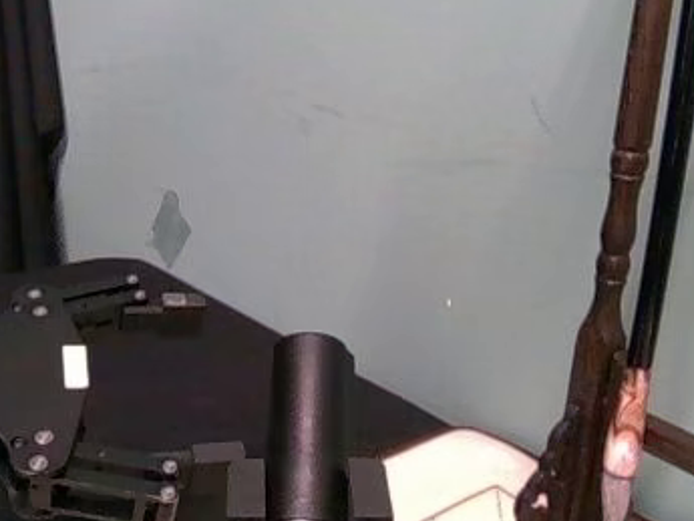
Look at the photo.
Let me check the distance from the point at (562,373) to the spot @ (306,485). [centimetres] No need to be exact.
~33 centimetres.
Please report the distance between the lens and the point at (612,397). [centimetres] No need to be exact.
~31 centimetres.
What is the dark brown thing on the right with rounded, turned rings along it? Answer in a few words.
A turned wooden post
camera to the point at (429,282) distance pls
[centimetres] No need to be exact.
~53 centimetres.
If I'm looking through this camera, how far away is the spot @ (306,485), in centimetres? No need to be exact.
~16 centimetres.
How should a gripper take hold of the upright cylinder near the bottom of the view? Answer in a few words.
Around its sides, keeping it upright
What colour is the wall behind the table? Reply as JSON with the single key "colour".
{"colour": "pale grey-blue"}
